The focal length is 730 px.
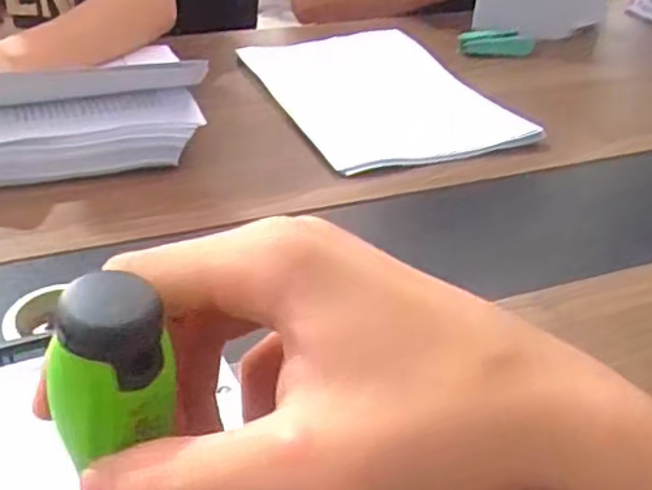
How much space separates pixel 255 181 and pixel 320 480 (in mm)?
495

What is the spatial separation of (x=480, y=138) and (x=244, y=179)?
0.242 metres

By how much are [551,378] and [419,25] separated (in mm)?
1001

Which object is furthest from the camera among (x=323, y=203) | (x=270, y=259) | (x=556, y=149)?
(x=556, y=149)

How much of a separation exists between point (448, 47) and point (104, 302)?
0.953m

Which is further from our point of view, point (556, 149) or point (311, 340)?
point (556, 149)

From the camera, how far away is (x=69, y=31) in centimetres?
71.7

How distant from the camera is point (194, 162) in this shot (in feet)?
2.118

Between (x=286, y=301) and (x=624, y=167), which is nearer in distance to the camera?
(x=286, y=301)

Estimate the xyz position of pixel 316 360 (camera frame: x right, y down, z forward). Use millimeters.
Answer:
(-2, 26, 165)

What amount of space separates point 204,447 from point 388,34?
33.36 inches

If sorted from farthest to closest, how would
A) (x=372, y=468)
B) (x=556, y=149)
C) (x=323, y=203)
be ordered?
(x=556, y=149) > (x=323, y=203) > (x=372, y=468)

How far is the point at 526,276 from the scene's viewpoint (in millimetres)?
897

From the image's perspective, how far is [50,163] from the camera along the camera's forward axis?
1.982 feet

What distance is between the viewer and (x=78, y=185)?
606mm

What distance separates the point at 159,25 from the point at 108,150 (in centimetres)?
25.1

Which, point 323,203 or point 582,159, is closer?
point 323,203

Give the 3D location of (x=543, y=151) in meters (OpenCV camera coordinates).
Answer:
(0.222, -0.095, 0.764)

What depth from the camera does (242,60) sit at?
0.866 meters

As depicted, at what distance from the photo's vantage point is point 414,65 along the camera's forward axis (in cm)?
86.7

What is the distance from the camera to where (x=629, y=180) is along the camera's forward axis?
0.838 m

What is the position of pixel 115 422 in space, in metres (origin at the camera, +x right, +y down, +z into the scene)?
(-0.049, 0.041, 0.167)

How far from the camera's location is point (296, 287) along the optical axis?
0.560 feet
